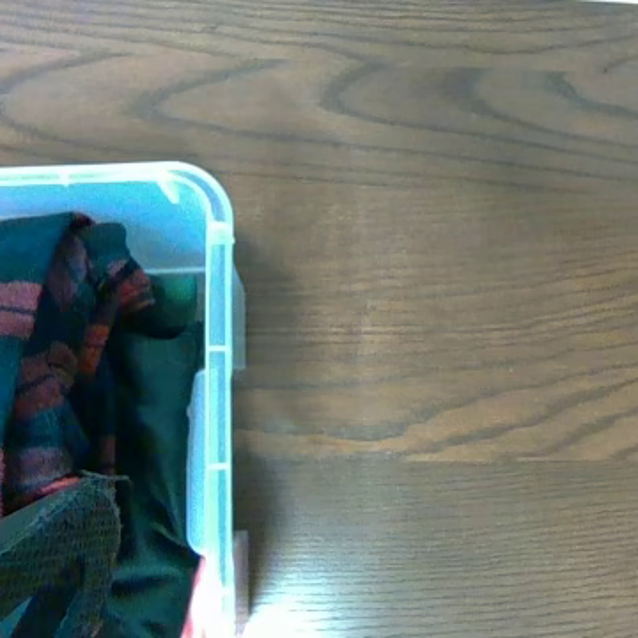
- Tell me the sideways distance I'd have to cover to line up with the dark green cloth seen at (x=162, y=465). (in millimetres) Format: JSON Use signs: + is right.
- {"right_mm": -112}
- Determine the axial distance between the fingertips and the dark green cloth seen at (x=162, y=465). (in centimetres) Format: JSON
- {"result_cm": 14.1}
